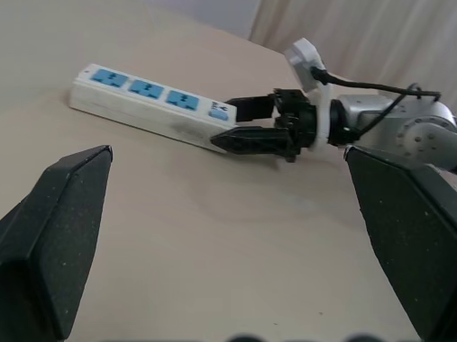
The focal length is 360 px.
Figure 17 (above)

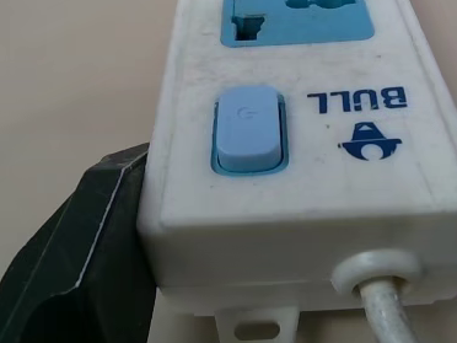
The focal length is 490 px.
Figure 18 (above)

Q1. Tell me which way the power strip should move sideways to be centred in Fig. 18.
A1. left

